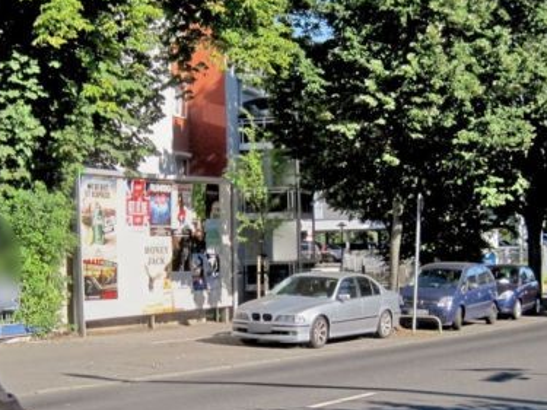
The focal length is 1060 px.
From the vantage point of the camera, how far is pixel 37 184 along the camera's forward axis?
71.8 feet

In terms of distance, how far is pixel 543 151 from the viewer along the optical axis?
3292 cm

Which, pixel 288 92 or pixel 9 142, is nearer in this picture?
pixel 9 142

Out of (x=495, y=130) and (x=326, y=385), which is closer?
(x=326, y=385)

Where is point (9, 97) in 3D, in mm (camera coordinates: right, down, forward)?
(-5087, -2069, 20608)

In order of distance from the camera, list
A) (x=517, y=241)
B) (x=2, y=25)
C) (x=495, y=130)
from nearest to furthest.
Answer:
(x=2, y=25) < (x=495, y=130) < (x=517, y=241)

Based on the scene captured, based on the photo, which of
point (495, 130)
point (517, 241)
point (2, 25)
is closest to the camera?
point (2, 25)

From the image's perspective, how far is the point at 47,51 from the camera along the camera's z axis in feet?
69.0

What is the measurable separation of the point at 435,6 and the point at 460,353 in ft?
28.6

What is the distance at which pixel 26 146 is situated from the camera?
2107 centimetres

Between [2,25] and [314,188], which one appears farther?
[314,188]

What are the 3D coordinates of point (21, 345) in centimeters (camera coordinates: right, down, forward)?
(-513, 284, 2132)

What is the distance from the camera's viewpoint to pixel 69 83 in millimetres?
21374

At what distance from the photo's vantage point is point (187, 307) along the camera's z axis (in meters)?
27.0

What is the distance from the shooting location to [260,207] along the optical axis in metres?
30.6

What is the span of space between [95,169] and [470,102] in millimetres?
8808

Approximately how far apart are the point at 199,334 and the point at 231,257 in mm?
4911

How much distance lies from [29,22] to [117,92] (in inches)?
93.1

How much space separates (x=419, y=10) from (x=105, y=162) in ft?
27.3

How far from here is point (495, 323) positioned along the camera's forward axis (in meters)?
30.5

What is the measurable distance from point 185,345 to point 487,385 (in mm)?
8977

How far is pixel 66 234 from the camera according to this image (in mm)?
22321

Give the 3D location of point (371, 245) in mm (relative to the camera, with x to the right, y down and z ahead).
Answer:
(4480, 1885, 48780)
